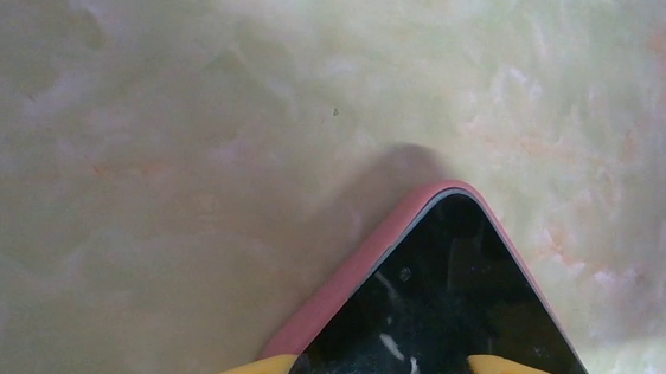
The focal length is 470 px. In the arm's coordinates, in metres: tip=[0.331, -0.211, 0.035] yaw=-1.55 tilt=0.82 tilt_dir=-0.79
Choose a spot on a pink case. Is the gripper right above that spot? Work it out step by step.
Pink case: pixel (357, 275)
Going straight down, the gripper lands at: (358, 338)
Offset right in the image ~ -0.001 m
Offset up in the image ~ 0.014 m
Image right, in the arm's axes = (cos(yaw), sin(yaw)) = (cos(-1.55), sin(-1.55)) = (0.021, -1.000)
Image up, in the arm's axes = (-sin(yaw), cos(yaw)) = (1.000, 0.021)
Move = offset right * image right + offset up * image up = -0.001 * (0.021, -1.000) + 0.014 * (1.000, 0.021) = (0.014, 0.001) m
Target = tip + move = (0.331, -0.211) + (0.014, 0.001) = (0.345, -0.210) m
Length of the move = sqrt(0.014**2 + 0.001**2) = 0.014 m
Lined up (within 0.02 m)? 0.014 < 0.02, so yes
